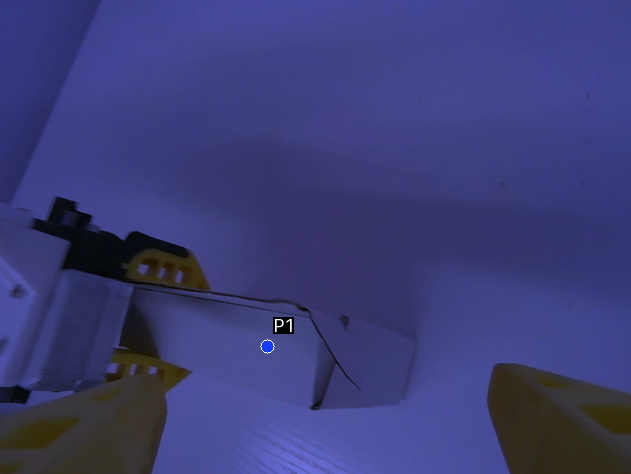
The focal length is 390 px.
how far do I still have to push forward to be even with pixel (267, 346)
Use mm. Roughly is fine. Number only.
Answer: 55
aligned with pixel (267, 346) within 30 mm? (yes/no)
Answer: No.
